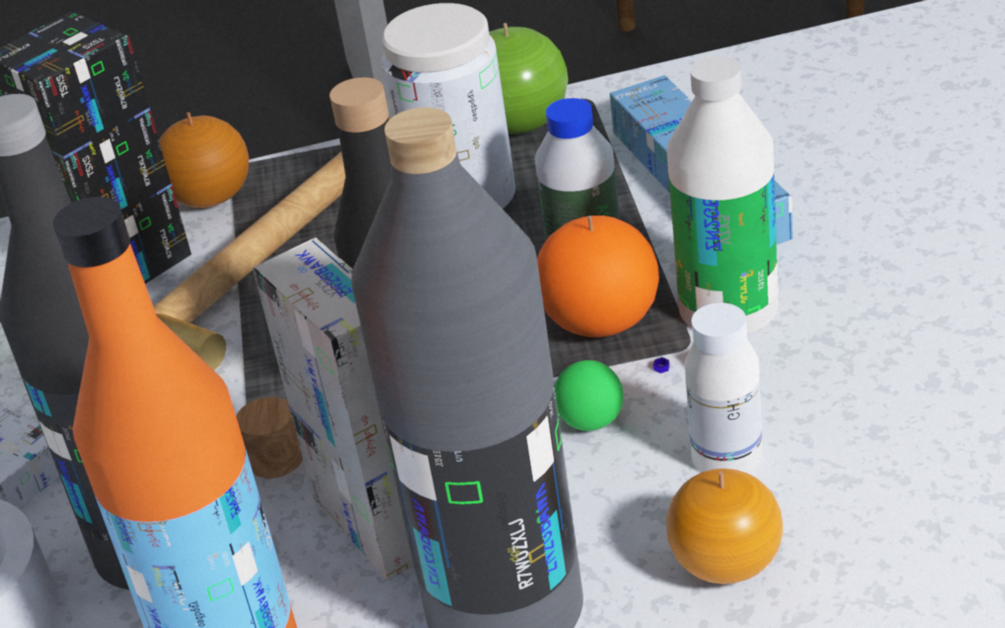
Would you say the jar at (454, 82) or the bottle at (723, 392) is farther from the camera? jar
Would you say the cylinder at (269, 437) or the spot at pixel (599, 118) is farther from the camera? spot at pixel (599, 118)
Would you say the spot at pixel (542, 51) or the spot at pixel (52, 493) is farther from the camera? spot at pixel (542, 51)
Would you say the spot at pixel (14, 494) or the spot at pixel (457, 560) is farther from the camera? spot at pixel (14, 494)
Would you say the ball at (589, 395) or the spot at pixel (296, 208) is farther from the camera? spot at pixel (296, 208)
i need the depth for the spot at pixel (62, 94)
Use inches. 44.4
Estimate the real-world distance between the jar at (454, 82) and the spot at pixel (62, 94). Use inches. 10.2
